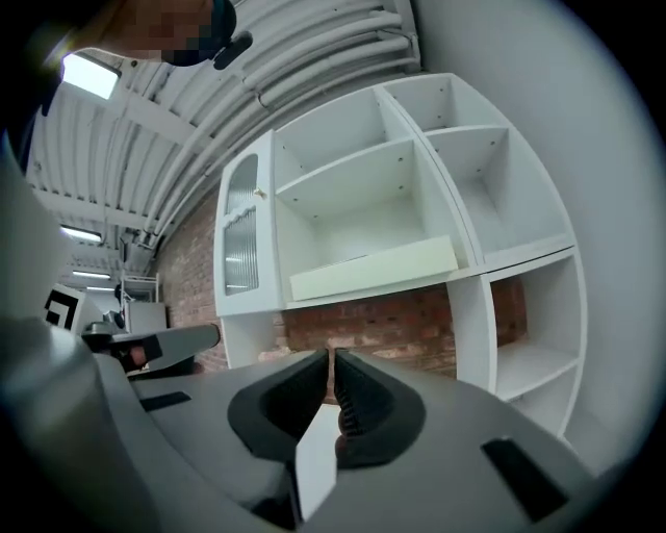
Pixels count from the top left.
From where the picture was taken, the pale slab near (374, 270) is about 0.272 meters away.
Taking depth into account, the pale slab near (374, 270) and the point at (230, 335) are 0.524 meters apart.
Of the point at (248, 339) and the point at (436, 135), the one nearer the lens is the point at (436, 135).
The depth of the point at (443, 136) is 0.262 meters.
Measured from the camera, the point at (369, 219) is 0.545 meters away.
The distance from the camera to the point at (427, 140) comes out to 0.266 meters.
